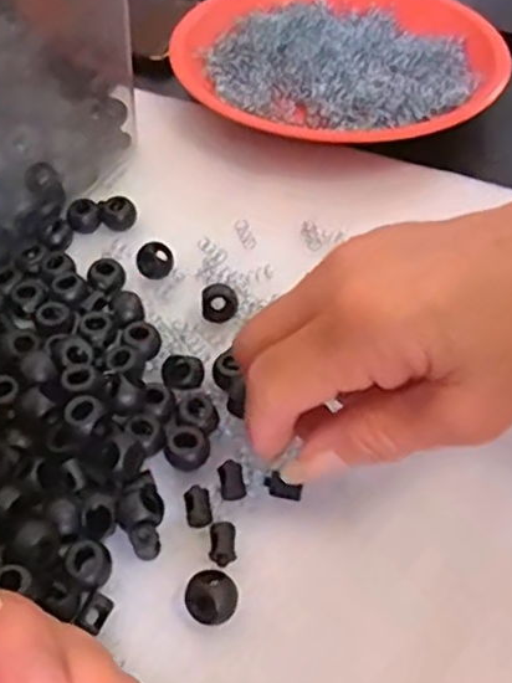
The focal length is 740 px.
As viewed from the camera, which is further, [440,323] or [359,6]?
[359,6]

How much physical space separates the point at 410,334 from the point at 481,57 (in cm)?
31.1

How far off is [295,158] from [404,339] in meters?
0.22

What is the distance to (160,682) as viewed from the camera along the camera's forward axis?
243 mm

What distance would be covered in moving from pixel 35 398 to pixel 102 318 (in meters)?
0.06

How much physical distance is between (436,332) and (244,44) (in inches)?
12.41

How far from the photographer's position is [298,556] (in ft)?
0.91

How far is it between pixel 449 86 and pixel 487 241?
0.805ft

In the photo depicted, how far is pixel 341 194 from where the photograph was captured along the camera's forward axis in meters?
0.39

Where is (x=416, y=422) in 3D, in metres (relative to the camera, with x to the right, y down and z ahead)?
(0.048, 0.024, 0.224)

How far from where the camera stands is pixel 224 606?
24.8 cm

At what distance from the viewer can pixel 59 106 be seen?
35.6 centimetres

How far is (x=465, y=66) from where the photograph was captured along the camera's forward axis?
44.6 centimetres

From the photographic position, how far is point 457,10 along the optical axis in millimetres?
473

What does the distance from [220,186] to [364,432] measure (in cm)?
20.1

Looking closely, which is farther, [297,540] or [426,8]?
[426,8]

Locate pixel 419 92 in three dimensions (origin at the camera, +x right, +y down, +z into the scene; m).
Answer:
(0.094, -0.143, 0.425)

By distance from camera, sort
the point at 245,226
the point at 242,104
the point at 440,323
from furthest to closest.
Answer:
the point at 242,104 → the point at 245,226 → the point at 440,323

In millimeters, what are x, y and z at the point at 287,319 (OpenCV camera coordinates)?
(10, -7, 236)

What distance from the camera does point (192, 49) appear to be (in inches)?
17.35

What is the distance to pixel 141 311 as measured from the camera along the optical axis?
0.33 m

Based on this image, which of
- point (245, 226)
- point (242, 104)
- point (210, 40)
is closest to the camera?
point (245, 226)

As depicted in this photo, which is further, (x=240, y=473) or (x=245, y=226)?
(x=245, y=226)
